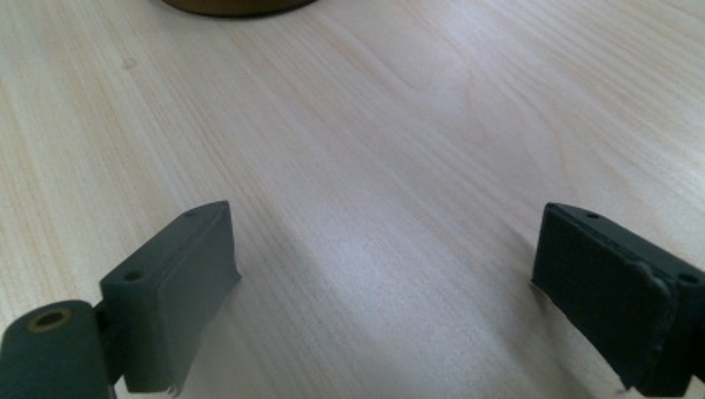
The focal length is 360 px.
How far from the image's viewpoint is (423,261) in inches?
4.07

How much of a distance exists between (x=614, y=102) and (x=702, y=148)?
31mm

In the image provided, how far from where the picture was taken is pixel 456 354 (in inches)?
3.61

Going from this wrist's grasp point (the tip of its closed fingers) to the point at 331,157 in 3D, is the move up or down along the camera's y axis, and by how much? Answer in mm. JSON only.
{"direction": "up", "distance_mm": 21}

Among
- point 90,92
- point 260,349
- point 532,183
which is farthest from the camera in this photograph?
point 90,92

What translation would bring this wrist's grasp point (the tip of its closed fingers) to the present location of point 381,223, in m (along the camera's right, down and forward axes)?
(0.000, 0.001, -0.003)

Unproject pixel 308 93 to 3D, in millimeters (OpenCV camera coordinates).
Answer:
(-16, -39, 134)

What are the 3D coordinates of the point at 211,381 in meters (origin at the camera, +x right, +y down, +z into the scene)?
(-0.035, 0.045, 0.089)

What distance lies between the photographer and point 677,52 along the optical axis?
144 millimetres

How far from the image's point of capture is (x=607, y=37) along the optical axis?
14.8cm

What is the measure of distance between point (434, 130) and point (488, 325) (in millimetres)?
65

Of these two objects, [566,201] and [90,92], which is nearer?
[566,201]

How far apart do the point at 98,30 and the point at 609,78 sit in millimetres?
209

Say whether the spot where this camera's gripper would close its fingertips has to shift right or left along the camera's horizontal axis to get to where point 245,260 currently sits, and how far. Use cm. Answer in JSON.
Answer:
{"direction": "left", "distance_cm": 3.9}

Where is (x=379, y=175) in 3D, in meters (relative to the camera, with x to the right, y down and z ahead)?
(0.009, -0.008, 0.117)

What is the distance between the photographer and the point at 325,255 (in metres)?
0.10

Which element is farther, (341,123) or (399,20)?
(399,20)

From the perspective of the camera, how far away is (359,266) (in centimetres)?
10.3

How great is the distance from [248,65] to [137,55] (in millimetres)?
47

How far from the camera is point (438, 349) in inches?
3.63

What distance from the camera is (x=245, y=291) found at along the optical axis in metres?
0.10

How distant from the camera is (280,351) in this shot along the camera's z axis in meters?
0.09

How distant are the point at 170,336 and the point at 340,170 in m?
0.07

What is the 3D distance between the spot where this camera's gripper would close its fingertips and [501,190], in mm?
40

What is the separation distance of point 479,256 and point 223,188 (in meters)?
0.08

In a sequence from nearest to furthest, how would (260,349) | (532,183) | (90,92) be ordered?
1. (260,349)
2. (532,183)
3. (90,92)

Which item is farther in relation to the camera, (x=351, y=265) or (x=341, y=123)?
(x=341, y=123)
